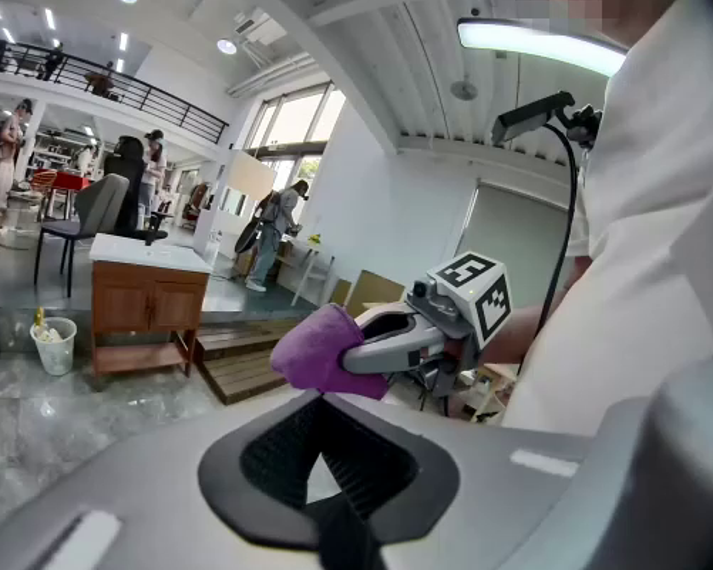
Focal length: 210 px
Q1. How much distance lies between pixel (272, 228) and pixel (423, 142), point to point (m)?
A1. Roughly 2.41 m in a straight line.

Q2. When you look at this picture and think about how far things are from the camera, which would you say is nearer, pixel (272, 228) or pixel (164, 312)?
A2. Pixel (164, 312) is the nearer one.

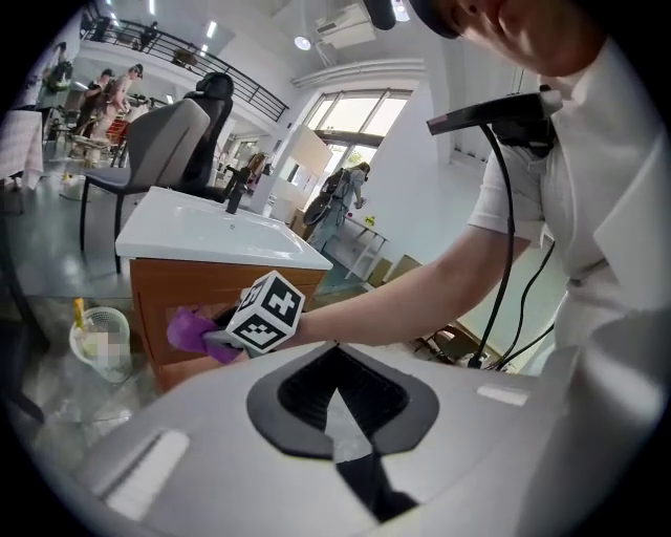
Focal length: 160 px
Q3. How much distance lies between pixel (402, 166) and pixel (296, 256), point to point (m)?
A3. Roughly 3.05 m in a straight line.

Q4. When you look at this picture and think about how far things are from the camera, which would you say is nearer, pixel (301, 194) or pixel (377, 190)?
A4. Pixel (377, 190) is the nearer one.

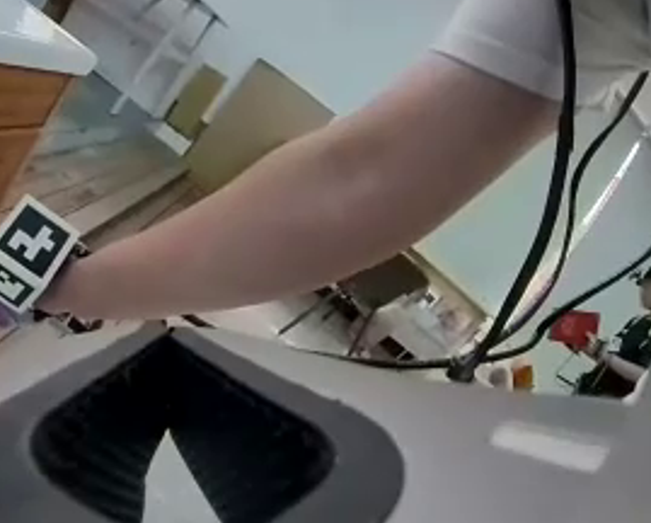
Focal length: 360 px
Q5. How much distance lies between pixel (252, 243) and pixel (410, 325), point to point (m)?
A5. Roughly 2.89 m in a straight line.

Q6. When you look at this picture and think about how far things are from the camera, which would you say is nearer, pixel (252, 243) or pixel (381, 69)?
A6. Pixel (252, 243) is the nearer one.

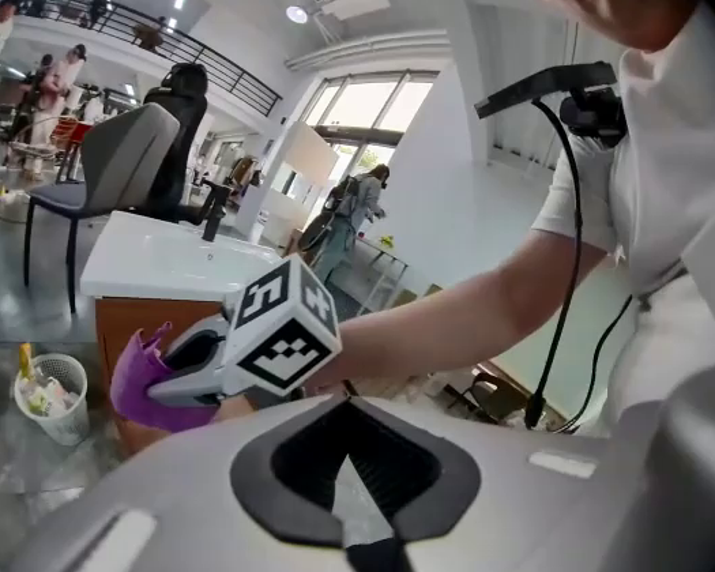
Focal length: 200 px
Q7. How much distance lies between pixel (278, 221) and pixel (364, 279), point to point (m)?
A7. Roughly 1.95 m in a straight line.

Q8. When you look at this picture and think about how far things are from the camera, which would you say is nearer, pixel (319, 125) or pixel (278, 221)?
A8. Pixel (278, 221) is the nearer one.

